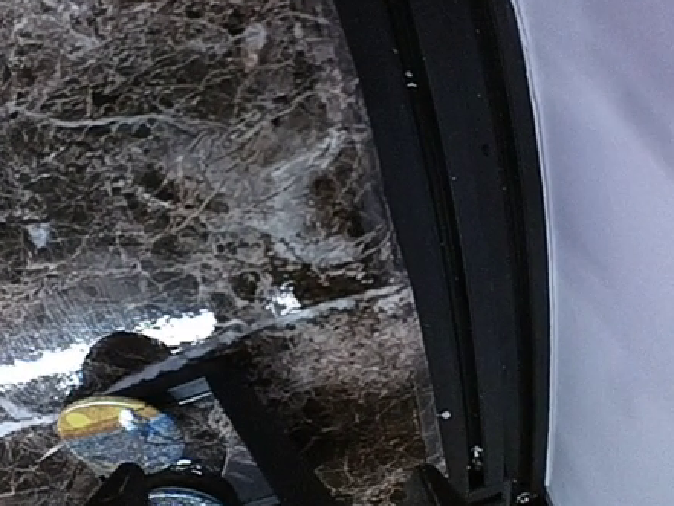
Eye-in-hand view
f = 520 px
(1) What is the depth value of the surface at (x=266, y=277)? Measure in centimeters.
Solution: 15.5 centimetres.
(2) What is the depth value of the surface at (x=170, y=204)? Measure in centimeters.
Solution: 14.1 centimetres.
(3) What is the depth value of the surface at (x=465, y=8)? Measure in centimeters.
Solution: 16.2 centimetres.
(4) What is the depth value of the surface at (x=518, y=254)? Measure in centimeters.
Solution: 21.7 centimetres.
